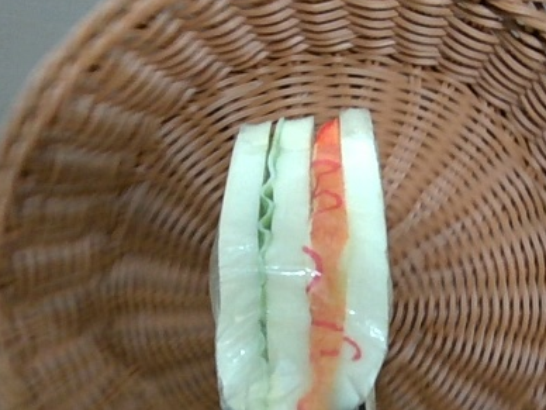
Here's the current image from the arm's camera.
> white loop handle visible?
no
